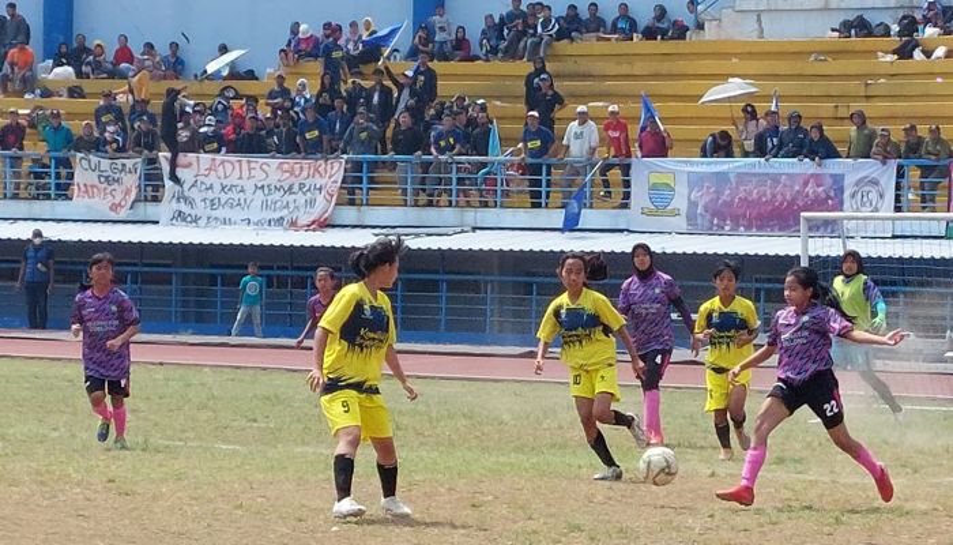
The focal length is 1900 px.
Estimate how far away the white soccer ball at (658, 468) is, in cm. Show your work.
Endpoints: (658, 446), (658, 486)
Physical size ~ 27.3 cm
Size in pixels = 486 - 446 = 40 px
Distance from the camera = focal length * physical size / size in pixels = 1900 * 27.3 / 40 = 1296.8 cm
